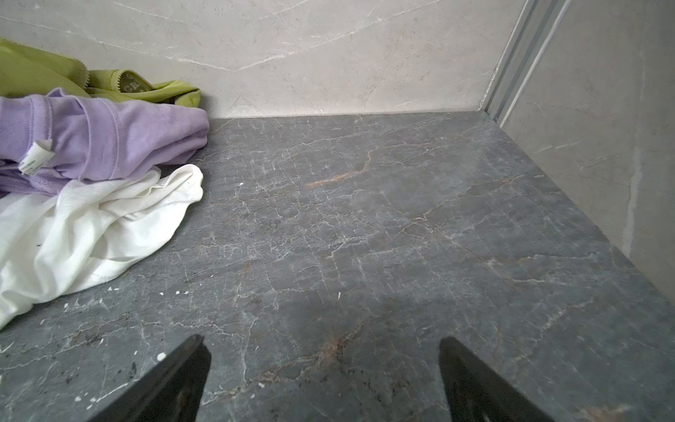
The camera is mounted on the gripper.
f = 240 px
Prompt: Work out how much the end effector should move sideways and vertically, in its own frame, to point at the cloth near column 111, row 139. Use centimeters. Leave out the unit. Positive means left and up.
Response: 19.7, 4.3

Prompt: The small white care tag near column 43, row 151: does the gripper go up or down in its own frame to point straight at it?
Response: up

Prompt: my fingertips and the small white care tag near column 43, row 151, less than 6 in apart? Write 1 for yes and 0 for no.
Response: 0

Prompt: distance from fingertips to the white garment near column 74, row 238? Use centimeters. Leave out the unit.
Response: 23.0

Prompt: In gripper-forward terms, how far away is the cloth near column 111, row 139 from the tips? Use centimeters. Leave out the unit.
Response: 16.8

